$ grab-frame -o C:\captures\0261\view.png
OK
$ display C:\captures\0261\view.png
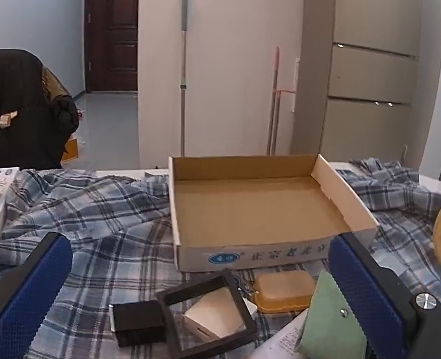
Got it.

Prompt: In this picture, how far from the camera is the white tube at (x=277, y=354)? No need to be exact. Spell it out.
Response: two hundred twelve millimetres

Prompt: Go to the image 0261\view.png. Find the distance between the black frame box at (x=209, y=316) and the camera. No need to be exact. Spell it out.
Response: two hundred forty-one millimetres

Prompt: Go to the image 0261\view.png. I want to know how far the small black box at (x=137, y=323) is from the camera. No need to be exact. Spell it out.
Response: two hundred seventeen millimetres

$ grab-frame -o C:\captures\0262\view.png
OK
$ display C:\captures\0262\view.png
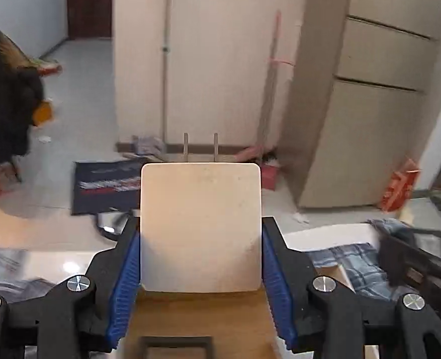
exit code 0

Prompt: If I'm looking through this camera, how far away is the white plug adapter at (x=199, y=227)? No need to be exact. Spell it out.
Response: one hundred ten millimetres

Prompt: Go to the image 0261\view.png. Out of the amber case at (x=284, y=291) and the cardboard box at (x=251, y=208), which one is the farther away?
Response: the cardboard box

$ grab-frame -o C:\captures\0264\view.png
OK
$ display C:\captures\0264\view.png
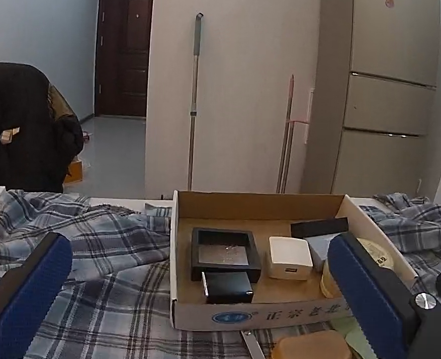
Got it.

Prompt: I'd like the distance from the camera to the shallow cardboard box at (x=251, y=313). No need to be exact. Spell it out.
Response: two hundred thirty-one millimetres

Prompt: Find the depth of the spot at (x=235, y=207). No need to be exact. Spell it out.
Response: three hundred ninety-four millimetres

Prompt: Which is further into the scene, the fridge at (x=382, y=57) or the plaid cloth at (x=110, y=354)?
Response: the fridge

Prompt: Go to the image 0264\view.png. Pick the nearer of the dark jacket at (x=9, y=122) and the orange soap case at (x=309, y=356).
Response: the orange soap case

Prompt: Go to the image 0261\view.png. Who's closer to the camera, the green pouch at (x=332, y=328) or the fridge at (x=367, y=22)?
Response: the green pouch

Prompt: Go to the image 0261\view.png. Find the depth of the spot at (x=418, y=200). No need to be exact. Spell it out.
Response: four hundred four millimetres

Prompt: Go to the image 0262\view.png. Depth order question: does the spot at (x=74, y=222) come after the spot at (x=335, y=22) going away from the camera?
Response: yes

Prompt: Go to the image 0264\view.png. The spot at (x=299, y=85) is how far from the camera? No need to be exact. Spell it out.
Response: one thousand six hundred forty-six millimetres

